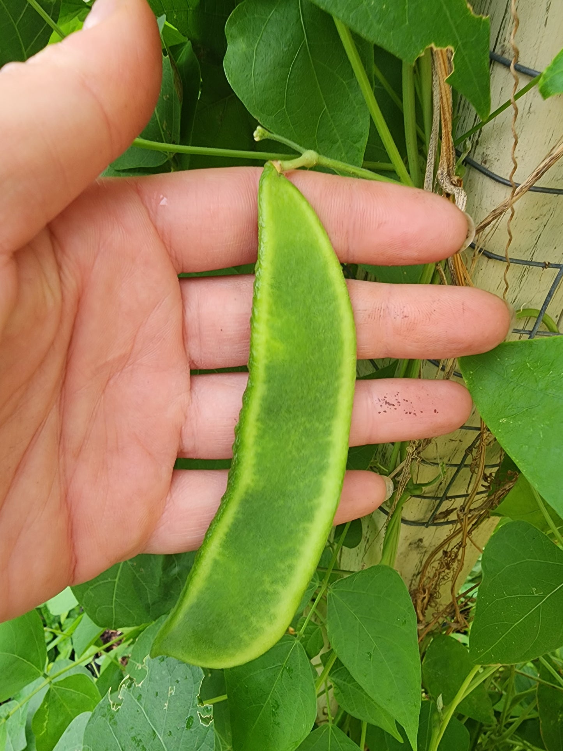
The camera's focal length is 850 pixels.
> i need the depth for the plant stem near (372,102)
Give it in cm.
about 18.8 centimeters
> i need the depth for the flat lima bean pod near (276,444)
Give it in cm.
about 19.7 centimeters
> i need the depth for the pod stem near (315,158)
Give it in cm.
about 19.0 centimeters
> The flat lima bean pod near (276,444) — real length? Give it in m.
about 0.109 meters
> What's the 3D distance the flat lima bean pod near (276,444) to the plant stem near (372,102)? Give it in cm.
about 8.0 centimeters
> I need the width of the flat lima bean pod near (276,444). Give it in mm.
about 25 millimeters
